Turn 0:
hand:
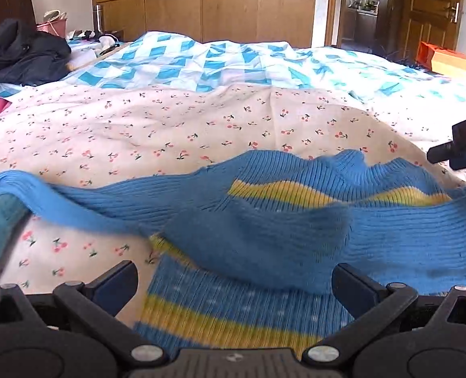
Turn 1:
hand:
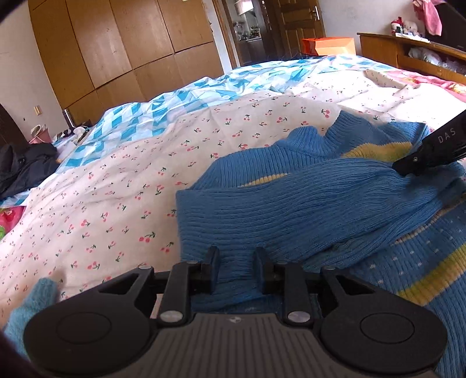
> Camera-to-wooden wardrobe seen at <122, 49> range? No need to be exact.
145 cm
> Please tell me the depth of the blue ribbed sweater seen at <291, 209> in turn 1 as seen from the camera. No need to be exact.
17 cm
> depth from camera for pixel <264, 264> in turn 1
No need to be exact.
11 cm
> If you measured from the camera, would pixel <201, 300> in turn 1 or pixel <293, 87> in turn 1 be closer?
Pixel <201, 300> in turn 1
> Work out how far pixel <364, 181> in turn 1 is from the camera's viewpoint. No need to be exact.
17 cm
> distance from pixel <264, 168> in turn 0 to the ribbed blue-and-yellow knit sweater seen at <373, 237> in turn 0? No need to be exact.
14 cm
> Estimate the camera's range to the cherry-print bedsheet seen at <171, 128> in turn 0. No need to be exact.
41 cm
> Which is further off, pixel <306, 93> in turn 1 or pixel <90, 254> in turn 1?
Pixel <306, 93> in turn 1
